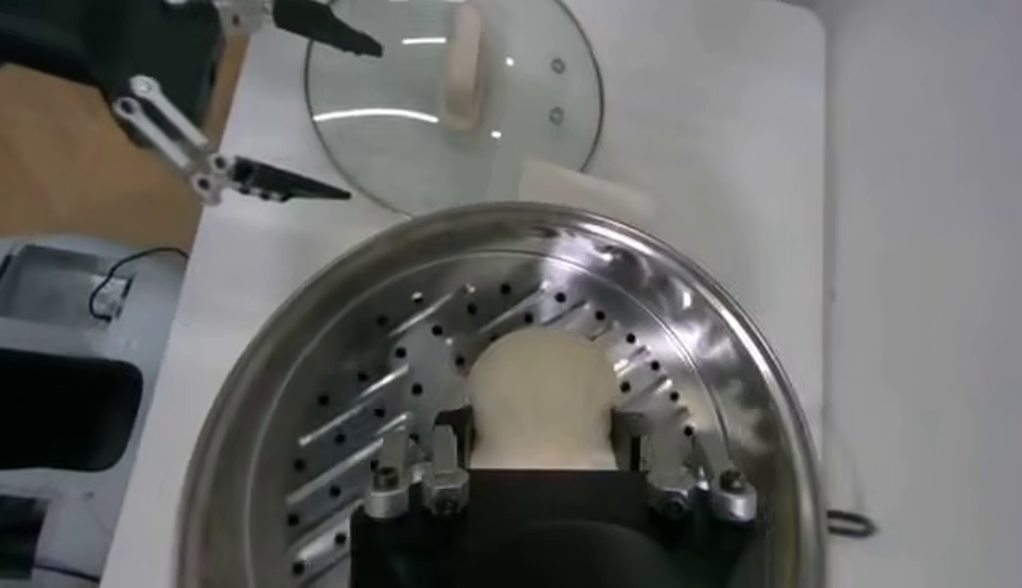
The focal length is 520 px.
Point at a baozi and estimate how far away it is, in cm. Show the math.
Pixel: (540, 400)
Edges: (471, 398), (615, 398)
Size in the image = 615 − 471 = 144 px
Physical size ≈ 6.2 cm
Depth = focal length × physical size / size in the image = 520 × 6.2 / 144 = 22.4 cm
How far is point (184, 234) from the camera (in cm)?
109.8
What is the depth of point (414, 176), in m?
0.47
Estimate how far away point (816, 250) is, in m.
0.54
